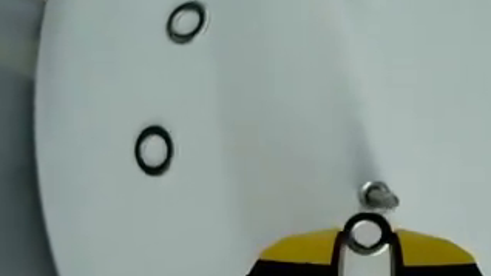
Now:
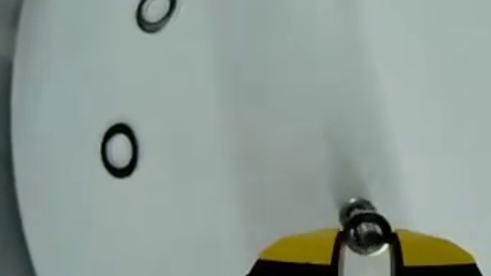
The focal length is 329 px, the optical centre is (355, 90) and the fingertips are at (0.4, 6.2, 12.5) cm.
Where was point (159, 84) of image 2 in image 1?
[192, 89]
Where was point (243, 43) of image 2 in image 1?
[268, 53]
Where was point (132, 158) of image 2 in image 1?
[167, 158]
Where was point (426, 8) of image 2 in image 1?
[426, 20]
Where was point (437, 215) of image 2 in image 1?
[437, 215]
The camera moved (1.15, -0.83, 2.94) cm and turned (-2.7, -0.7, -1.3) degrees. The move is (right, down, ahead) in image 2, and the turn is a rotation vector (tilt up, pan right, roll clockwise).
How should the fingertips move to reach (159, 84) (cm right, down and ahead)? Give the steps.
In image 1: (192, 89)
Lens distortion: too large to triangulate
Estimated depth: about 17.6 cm
Right of the camera: about -12.0 cm
Down from the camera: about -0.4 cm
Offset = (right, down, depth) - fingertips = (-12.0, -0.4, 17.6) - (0.4, 6.2, 12.5) = (-12.4, -6.6, 5.1) cm
Between the fingers? no
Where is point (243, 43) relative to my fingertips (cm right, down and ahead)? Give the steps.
In image 1: (268, 53)
Lens distortion: too large to triangulate
Estimated depth: about 18.5 cm
Right of the camera: about -6.6 cm
Down from the camera: about -2.8 cm
Offset = (right, down, depth) - fingertips = (-6.6, -2.8, 18.5) - (0.4, 6.2, 12.5) = (-7.0, -9.0, 6.0) cm
Between the fingers? no
